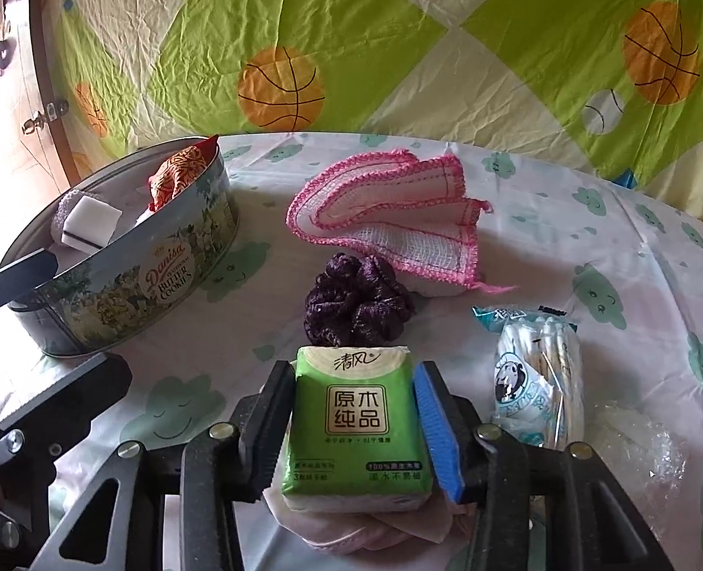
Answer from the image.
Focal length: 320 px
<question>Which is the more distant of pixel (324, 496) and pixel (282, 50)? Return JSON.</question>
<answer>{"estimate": "pixel (282, 50)"}</answer>
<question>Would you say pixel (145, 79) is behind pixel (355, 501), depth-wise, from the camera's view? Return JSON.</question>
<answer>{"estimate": true}</answer>
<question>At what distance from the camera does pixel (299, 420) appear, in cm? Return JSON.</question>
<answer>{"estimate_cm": 9.6}</answer>
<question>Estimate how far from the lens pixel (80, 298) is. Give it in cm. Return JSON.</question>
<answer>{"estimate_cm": 14.6}</answer>
